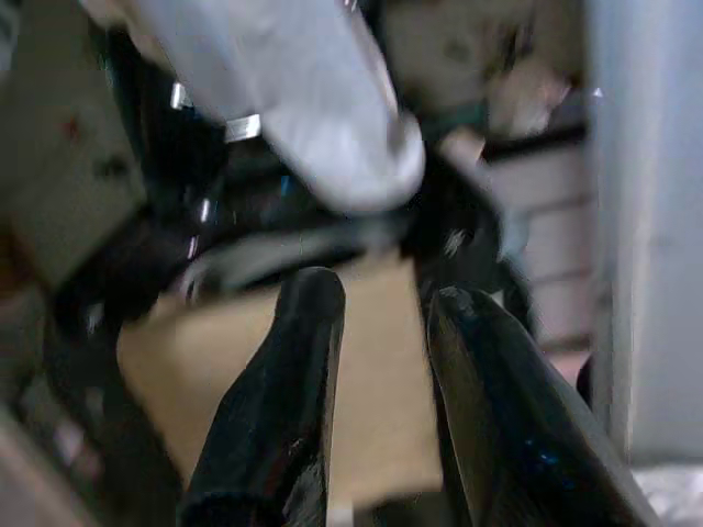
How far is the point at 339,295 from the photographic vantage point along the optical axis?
94 mm

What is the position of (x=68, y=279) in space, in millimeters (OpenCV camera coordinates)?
(-381, 29, 602)

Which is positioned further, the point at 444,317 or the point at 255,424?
the point at 444,317

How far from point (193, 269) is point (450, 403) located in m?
0.79

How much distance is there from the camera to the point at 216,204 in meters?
0.82

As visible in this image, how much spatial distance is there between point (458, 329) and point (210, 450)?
0.148ft

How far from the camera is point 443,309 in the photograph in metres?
0.09

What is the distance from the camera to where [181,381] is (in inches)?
20.27

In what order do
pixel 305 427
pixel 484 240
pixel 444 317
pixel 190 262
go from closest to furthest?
pixel 305 427 < pixel 444 317 < pixel 484 240 < pixel 190 262

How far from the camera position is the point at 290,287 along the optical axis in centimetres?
9.3

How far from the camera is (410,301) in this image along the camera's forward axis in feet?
1.53

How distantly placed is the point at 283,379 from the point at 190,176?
0.80 metres

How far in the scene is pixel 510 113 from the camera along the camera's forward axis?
1.12m

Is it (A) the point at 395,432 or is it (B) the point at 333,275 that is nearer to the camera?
(B) the point at 333,275

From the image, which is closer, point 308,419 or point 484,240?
point 308,419

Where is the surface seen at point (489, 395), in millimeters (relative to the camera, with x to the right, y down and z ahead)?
(21, 20, 64)

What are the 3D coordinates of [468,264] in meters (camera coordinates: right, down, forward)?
(0.127, 0.006, 0.467)

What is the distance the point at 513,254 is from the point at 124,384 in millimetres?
480

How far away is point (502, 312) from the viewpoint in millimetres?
81

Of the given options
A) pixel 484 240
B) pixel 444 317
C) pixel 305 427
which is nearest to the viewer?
pixel 305 427

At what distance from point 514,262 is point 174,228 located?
23.35 inches

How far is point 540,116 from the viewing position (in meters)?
1.08
